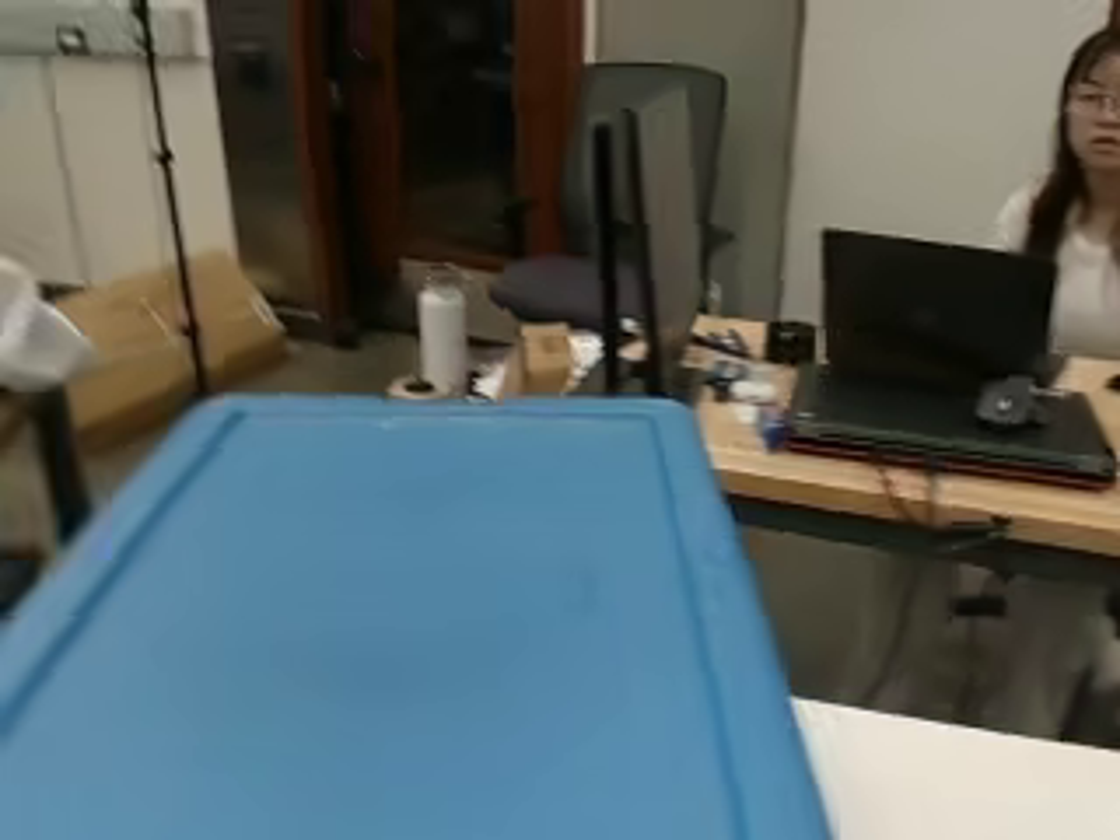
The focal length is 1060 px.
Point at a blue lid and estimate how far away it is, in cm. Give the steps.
Pixel: (355, 621)
Endpoints: (19, 619), (761, 619)
Apparent span = 761 - 19 = 742 px
True span ≈ 28.3 cm
Depth = focal length * true span / apparent span = 1060 * 28.3 / 742 = 40.4 cm
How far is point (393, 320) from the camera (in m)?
3.797
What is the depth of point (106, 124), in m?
3.651
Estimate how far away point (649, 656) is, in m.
0.394
